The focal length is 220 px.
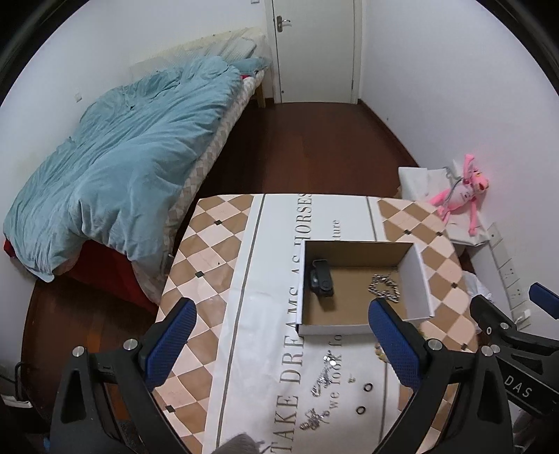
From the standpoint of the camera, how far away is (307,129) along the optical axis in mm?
1576

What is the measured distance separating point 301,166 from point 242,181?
36.8 centimetres

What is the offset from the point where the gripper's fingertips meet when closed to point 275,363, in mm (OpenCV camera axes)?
(-7, 139, 130)

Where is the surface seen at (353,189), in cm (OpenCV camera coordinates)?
(40.5, -26.8, 112.4)

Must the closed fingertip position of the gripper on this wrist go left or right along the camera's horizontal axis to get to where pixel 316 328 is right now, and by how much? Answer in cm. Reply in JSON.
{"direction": "right", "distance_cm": 4.2}

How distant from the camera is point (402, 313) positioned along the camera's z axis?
11.10 inches

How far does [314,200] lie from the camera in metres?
0.440

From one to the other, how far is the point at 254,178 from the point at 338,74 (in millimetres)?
1620

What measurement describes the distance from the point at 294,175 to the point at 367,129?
0.945 metres

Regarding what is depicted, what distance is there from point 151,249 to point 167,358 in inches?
13.88

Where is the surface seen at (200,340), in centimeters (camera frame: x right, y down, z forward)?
(-12.1, 15.6, 28.3)

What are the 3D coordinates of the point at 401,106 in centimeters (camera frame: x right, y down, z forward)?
(85.9, -93.3, 113.7)

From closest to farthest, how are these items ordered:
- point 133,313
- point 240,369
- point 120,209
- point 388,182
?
point 240,369, point 120,209, point 133,313, point 388,182

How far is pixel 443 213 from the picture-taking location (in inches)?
27.39

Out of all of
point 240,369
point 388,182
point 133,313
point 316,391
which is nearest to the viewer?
point 316,391

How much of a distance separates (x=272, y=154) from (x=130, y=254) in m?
1.204

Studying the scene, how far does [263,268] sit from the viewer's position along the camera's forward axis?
0.354 meters

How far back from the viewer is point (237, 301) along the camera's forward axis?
0.320m

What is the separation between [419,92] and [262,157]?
1127mm

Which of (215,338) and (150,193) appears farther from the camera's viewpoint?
(150,193)

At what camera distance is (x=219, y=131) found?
0.720 meters

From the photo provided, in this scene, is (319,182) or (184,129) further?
(319,182)

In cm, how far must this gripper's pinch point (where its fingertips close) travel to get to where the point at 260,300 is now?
20.1

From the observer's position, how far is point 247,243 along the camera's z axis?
0.385 metres

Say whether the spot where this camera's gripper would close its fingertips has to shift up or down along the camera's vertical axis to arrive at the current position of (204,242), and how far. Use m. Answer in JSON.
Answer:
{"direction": "up", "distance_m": 0.025}

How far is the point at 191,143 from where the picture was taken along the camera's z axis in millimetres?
504

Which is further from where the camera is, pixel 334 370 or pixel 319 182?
pixel 319 182
